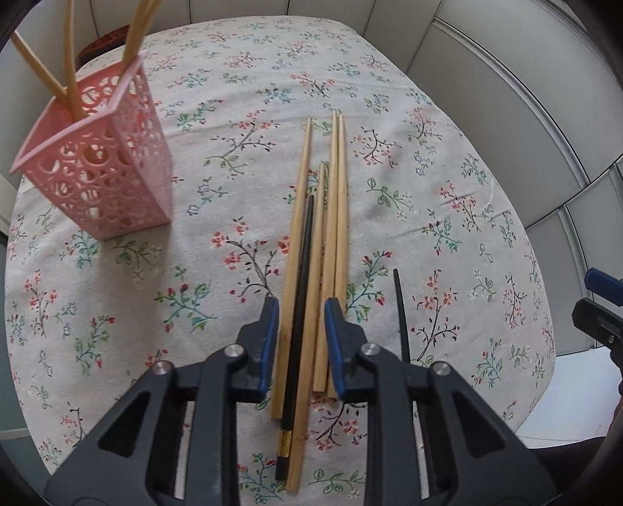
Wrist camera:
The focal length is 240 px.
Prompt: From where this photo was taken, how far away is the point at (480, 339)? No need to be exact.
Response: About 15 cm

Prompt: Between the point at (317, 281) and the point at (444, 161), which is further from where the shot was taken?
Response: The point at (444, 161)

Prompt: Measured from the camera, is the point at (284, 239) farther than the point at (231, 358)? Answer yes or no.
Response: Yes

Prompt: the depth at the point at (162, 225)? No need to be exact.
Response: About 15 cm

